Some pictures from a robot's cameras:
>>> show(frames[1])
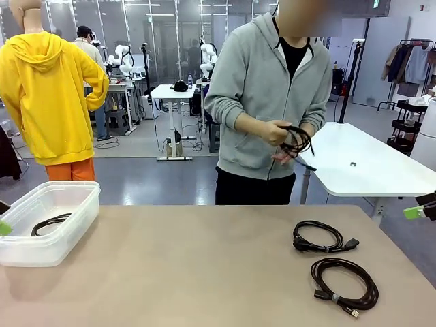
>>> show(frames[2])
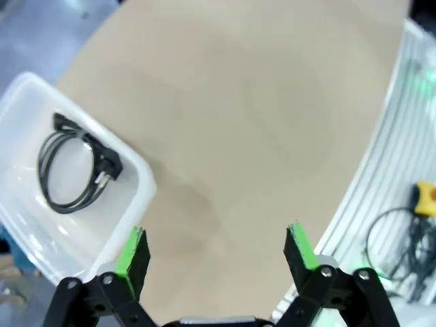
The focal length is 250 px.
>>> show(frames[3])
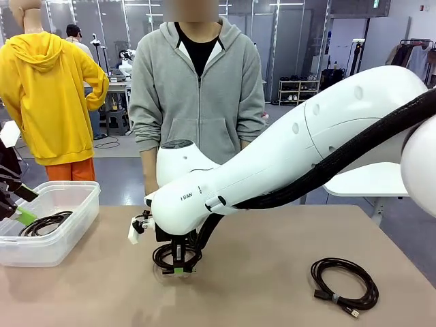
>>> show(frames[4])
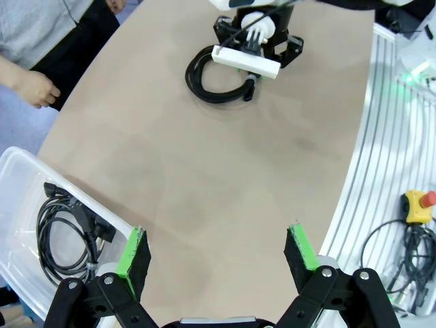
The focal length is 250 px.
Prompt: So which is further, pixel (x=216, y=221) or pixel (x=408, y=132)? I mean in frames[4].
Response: pixel (x=408, y=132)

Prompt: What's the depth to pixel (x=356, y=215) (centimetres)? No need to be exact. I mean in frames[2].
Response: 50 cm

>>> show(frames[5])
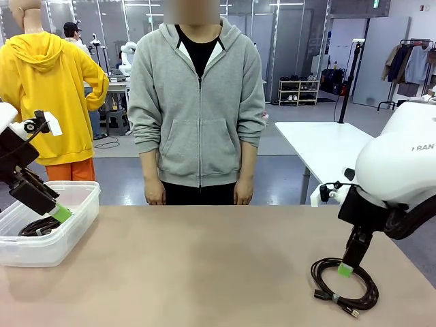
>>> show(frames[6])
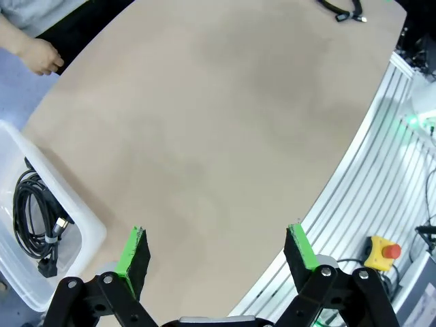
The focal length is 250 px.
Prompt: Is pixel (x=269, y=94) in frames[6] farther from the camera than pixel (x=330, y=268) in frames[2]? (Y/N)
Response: Y

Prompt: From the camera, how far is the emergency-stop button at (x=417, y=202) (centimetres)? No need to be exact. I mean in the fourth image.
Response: 46 cm

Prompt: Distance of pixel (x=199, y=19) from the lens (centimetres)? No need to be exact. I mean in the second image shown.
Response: 43 cm

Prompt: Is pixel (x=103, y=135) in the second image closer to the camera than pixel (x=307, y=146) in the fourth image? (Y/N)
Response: Y

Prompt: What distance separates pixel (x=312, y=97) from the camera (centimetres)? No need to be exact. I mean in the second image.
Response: 40 cm

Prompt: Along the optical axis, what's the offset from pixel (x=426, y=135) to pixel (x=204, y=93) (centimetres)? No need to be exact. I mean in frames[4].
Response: -13 cm

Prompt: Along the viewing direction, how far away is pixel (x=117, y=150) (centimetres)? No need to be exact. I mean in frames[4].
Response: 44 cm

